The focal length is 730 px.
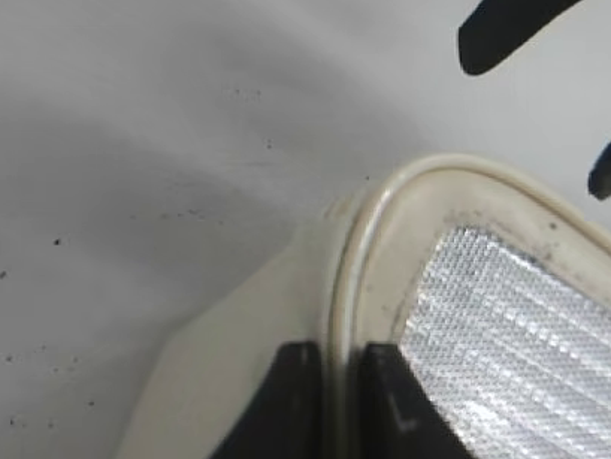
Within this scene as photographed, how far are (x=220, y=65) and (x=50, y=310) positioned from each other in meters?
0.129

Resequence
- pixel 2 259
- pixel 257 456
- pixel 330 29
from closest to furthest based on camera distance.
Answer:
pixel 257 456 → pixel 2 259 → pixel 330 29

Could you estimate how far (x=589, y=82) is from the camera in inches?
15.82

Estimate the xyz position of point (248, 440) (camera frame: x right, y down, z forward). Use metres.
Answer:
(-0.007, 0.025, 0.089)

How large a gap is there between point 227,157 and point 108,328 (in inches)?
3.42

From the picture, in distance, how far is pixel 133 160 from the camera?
0.302 meters

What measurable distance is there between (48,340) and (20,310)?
0.049 ft

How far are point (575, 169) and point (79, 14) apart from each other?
0.253 meters

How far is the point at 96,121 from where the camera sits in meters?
0.302

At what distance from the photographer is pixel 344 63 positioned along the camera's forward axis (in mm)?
352

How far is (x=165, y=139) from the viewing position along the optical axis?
309 mm

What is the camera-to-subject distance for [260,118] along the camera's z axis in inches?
12.88

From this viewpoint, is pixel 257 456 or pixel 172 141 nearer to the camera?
pixel 257 456

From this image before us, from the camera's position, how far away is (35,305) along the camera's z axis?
273 millimetres

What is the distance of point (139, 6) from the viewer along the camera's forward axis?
325 mm

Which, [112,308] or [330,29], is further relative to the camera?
[330,29]

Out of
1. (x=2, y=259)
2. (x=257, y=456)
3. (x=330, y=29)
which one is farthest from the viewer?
(x=330, y=29)

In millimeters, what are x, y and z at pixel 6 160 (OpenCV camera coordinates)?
(-115, -27, 286)

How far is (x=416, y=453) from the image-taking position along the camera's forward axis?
8.5cm

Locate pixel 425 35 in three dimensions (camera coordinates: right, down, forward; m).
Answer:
(0.062, -0.100, 0.374)

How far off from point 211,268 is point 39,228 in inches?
2.63

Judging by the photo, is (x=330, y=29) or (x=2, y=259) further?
(x=330, y=29)

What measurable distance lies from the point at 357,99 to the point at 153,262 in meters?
0.126
